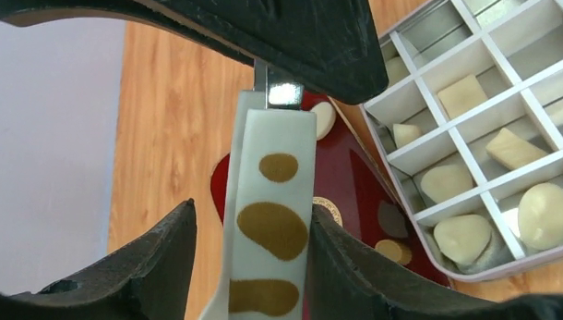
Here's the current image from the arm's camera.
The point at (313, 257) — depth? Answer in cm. 12.2 centimetres
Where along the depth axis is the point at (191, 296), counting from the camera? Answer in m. 0.439 metres
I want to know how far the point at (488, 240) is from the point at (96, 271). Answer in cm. 25.2 centimetres
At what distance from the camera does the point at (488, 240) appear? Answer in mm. 264 millimetres
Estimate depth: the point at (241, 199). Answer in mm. 116 millimetres
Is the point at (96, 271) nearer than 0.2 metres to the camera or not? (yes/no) yes
